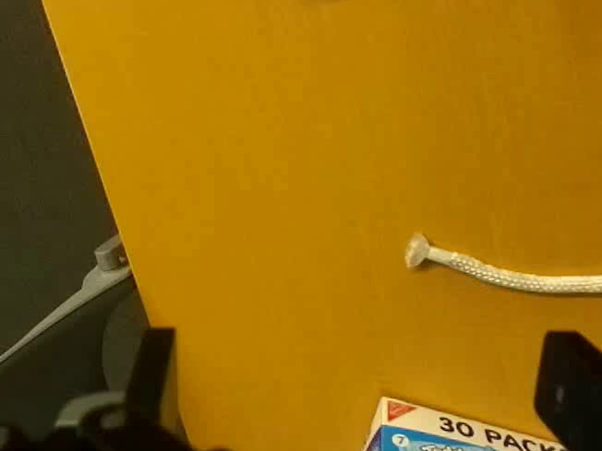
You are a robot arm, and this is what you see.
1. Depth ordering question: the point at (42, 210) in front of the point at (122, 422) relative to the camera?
no
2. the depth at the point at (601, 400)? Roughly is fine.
0.14 metres
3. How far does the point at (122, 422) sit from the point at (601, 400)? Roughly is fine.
0.09 metres
